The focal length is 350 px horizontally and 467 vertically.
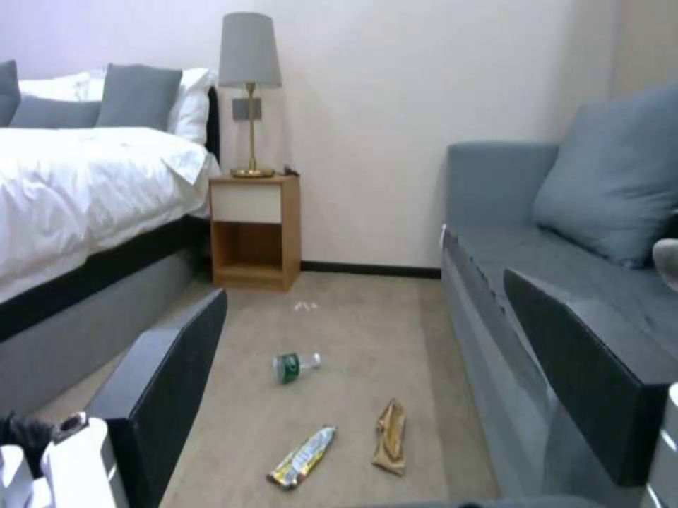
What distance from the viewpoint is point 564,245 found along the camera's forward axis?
1.26 m

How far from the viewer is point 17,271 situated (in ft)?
2.84

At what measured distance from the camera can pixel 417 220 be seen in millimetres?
1951

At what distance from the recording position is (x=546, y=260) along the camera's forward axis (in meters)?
1.07

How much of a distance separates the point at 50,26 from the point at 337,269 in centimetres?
205.4

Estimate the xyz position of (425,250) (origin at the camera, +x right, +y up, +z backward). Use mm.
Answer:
(490, 3, -1974)

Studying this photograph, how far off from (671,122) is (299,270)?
1637 millimetres

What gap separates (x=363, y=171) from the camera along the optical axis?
195.2cm

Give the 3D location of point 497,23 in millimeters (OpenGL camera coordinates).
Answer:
(792, 856, -1721)

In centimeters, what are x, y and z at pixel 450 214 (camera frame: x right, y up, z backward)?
(56.6, 14.2, -175.8)

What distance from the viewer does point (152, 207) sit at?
1.36m

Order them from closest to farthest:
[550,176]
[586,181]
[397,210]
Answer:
[586,181] → [550,176] → [397,210]

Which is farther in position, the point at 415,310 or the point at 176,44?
the point at 176,44

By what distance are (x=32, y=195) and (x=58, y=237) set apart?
4.17 inches

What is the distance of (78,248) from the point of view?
3.424ft

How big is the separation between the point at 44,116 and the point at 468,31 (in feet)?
7.07

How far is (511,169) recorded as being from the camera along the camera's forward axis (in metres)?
1.67

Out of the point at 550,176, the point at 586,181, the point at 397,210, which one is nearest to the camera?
the point at 586,181

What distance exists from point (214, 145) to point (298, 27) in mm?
684

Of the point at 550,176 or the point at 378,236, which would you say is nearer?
the point at 550,176

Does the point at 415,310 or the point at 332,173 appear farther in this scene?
the point at 332,173

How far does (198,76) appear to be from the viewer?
187.2cm

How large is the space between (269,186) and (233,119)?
0.53 metres
